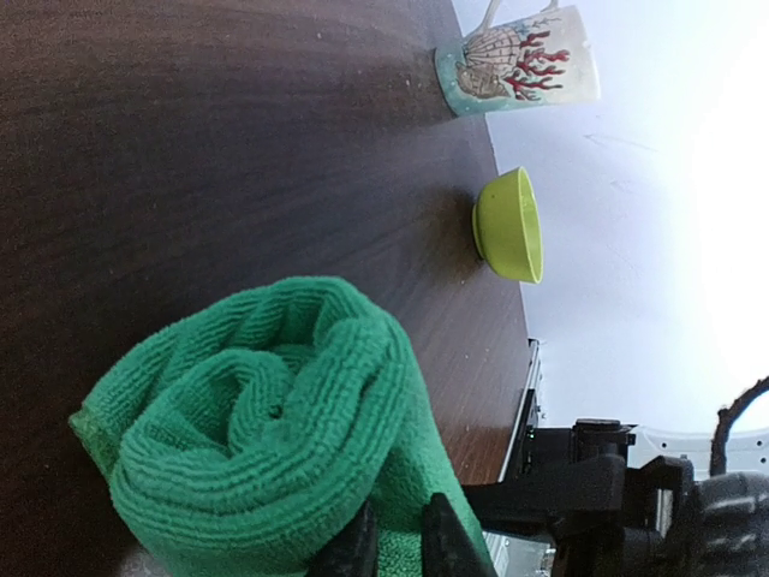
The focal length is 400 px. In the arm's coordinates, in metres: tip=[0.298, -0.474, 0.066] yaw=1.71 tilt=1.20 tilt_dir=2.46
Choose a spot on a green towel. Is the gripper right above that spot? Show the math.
Green towel: pixel (244, 432)
Spot straight below the gripper: (247, 481)
Error right in the picture ≈ -0.041 m
Error up in the picture ≈ 0.021 m
Picture right, in the arm's axes = (cos(yaw), sin(yaw)) = (cos(1.71), sin(1.71)) = (-0.139, 0.990)
Picture up, in the arm's axes = (-sin(yaw), cos(yaw)) = (-0.990, -0.139)
Move = error right × picture right + error up × picture up = -0.041 × (-0.139, 0.990) + 0.021 × (-0.990, -0.139) = (-0.015, -0.044) m
Target = tip + move = (0.298, -0.474) + (-0.015, -0.044) = (0.283, -0.518) m
Length of the move = √((-0.015)² + (-0.044)²) = 0.046 m
Lined up (within 0.02 m)? 0.046 ≥ 0.02, so no
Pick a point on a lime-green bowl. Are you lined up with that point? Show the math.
Lime-green bowl: pixel (506, 219)
Spot straight below the gripper: (247, 481)
Error right in the picture ≈ 0.216 m
Error up in the picture ≈ 0.181 m
Picture right, in the arm's axes = (cos(yaw), sin(yaw)) = (cos(1.71), sin(1.71)) = (-0.139, 0.990)
Picture up, in the arm's axes = (-sin(yaw), cos(yaw)) = (-0.990, -0.139)
Move = error right × picture right + error up × picture up = 0.216 × (-0.139, 0.990) + 0.181 × (-0.990, -0.139) = (-0.209, 0.189) m
Target = tip + move = (0.298, -0.474) + (-0.209, 0.189) = (0.089, -0.285) m
Length of the move = √((-0.209)² + 0.189²) = 0.282 m
Lined up (within 0.02 m)? 0.282 ≥ 0.02, so no
